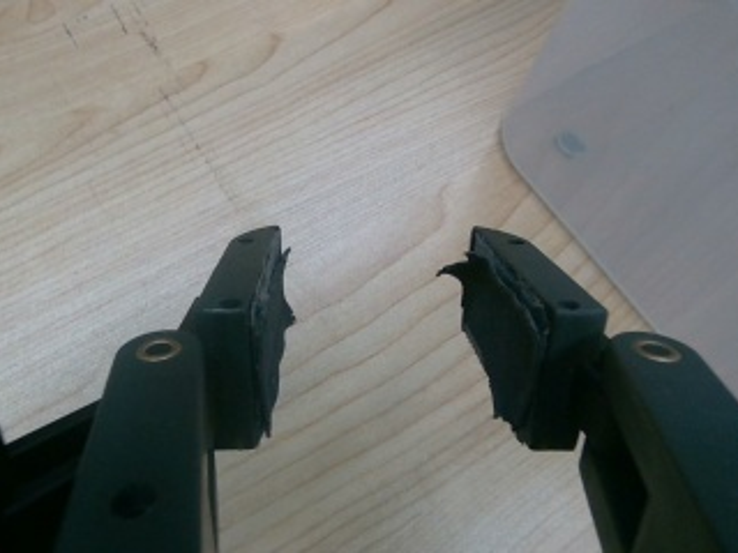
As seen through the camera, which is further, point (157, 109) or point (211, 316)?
point (157, 109)

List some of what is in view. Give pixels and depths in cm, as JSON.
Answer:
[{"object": "box", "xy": [683, 173], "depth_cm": 14.6}]

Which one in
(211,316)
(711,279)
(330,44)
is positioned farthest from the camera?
(330,44)

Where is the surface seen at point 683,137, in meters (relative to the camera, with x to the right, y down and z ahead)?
(0.084, -0.038, 0.139)

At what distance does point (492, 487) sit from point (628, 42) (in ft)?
0.43

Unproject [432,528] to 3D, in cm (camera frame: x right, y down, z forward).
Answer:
(1.8, 7.3, 14.5)

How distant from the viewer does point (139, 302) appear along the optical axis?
157 millimetres

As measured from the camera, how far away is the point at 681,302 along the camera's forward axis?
0.18 meters

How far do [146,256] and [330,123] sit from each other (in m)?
0.09

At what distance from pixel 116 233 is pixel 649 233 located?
0.18 metres

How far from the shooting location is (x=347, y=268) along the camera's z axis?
17.2 cm

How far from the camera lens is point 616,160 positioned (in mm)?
161

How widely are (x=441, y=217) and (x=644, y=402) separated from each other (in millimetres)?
126

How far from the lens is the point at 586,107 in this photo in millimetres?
159

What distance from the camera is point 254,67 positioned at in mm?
200

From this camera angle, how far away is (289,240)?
0.17 metres

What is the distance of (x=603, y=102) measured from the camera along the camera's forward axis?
0.15 metres

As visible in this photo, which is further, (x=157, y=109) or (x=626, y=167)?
(x=157, y=109)
